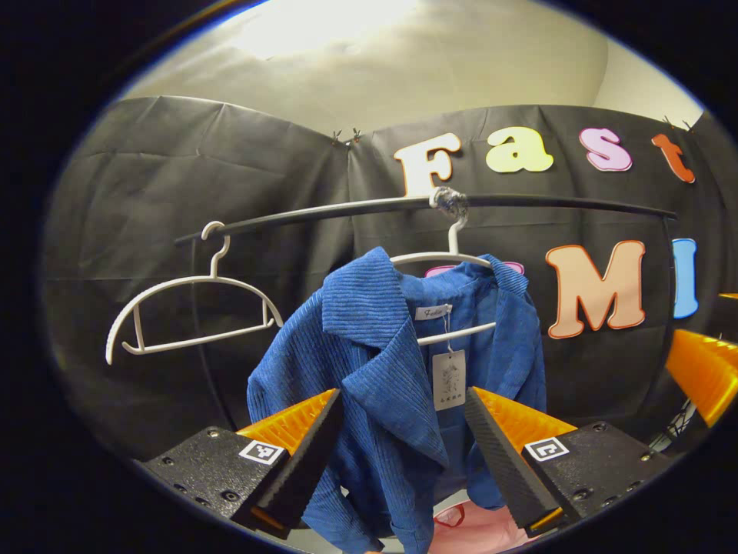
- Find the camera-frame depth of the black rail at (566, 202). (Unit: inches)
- 9.0 in
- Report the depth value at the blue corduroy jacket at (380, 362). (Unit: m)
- 0.157 m
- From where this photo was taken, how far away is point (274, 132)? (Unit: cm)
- 76.8 cm
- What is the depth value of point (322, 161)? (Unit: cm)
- 99.3 cm
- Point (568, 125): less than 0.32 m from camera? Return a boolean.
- false
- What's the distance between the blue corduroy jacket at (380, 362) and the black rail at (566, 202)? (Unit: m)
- 0.310 m
